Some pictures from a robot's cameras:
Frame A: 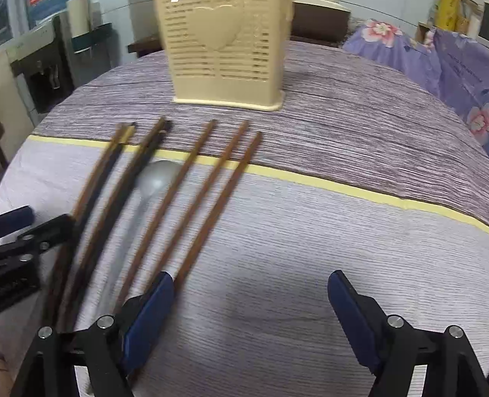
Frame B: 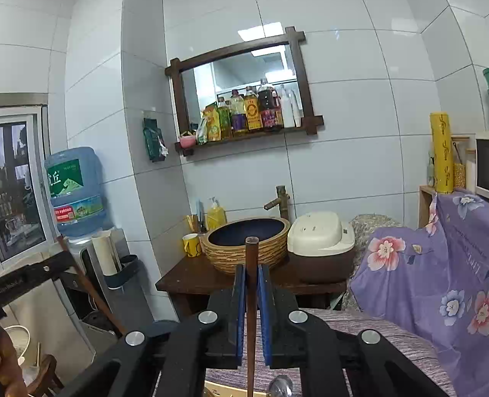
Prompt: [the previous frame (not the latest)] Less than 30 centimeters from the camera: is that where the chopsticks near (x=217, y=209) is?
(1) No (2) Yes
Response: 2

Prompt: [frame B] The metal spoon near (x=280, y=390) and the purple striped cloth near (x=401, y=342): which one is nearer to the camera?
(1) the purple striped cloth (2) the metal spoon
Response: 2

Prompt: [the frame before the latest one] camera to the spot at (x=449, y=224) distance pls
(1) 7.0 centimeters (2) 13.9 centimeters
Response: 2

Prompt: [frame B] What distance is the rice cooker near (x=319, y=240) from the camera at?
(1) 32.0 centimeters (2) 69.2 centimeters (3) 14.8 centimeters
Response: 2

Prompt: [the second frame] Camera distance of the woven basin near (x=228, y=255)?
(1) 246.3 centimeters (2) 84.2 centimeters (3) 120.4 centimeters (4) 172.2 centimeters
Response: 2

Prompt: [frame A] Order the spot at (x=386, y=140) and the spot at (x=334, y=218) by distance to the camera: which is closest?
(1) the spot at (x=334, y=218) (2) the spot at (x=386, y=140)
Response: 1

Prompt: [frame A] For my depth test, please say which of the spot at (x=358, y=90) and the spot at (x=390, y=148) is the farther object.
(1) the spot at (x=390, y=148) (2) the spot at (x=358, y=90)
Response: 2

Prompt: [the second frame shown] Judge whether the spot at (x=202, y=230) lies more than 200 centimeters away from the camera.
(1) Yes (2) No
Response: 2

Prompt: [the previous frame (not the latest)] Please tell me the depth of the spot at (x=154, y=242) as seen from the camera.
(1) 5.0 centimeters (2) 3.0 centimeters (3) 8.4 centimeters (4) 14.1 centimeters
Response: 4

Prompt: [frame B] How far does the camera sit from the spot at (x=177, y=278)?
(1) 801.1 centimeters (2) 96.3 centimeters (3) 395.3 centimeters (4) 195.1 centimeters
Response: 2

